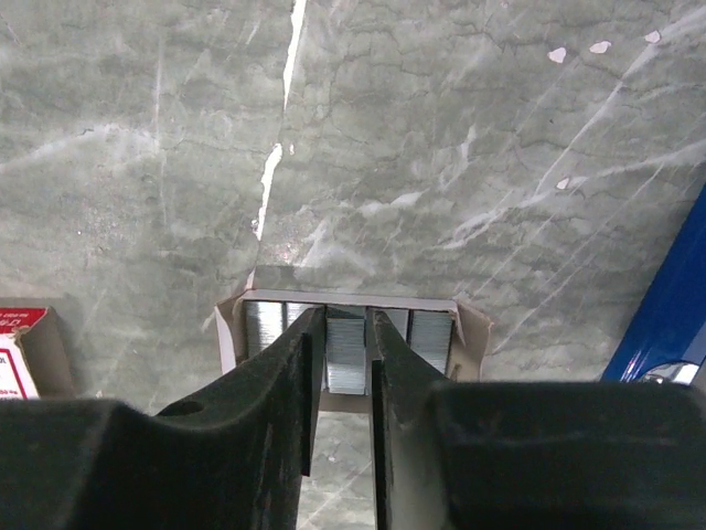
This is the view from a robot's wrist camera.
Input: Estimate how far from the lens the point at (x=277, y=173) is. (in cm)
Output: approx. 14.4 cm
Input: closer to camera: the point at (x=533, y=97) or the point at (x=364, y=403)?
Output: the point at (x=533, y=97)
Input: What's the distance from my viewpoint to the point at (x=120, y=348) in cm?
Output: approx. 17.3 cm
Input: What's the range from the camera to the point at (x=596, y=303) in cm?
Output: approx. 15.3 cm
Input: Tell me the distance between the camera and the point at (x=120, y=212). (in cm)
Output: approx. 15.2 cm
